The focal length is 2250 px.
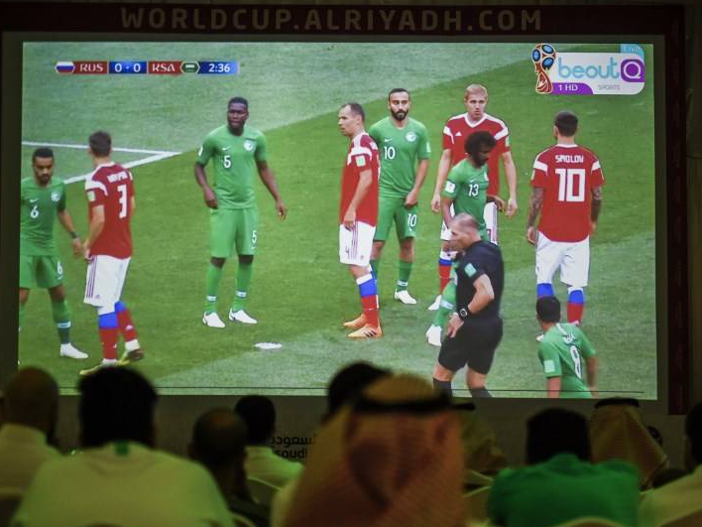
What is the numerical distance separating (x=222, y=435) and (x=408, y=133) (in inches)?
374

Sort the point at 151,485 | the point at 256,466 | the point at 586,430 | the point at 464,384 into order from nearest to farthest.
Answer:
the point at 151,485
the point at 586,430
the point at 256,466
the point at 464,384

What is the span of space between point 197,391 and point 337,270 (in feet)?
4.05

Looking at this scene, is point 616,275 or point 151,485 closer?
point 151,485

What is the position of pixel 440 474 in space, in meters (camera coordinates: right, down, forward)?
(0.09, 0.22, 2.36)

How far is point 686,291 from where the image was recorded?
14.9 metres

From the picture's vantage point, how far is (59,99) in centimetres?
1496

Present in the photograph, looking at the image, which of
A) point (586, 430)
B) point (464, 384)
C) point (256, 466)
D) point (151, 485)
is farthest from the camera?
point (464, 384)

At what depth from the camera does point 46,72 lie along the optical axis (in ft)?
49.0

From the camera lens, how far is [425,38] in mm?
14907

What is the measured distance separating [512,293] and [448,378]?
27.8 inches

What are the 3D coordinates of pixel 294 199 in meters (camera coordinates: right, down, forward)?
(-0.38, -0.43, 15.09)

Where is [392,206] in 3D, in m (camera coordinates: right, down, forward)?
(0.28, -0.38, 15.06)

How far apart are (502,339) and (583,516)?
403 inches

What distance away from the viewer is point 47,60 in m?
14.9

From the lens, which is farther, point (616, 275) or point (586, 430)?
point (616, 275)

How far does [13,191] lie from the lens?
1494 centimetres

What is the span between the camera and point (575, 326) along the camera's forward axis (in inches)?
585

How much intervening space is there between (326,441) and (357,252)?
12686 millimetres

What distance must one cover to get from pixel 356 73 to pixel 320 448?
1270 cm

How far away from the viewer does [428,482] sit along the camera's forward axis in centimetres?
234

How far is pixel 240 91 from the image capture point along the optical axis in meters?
15.0
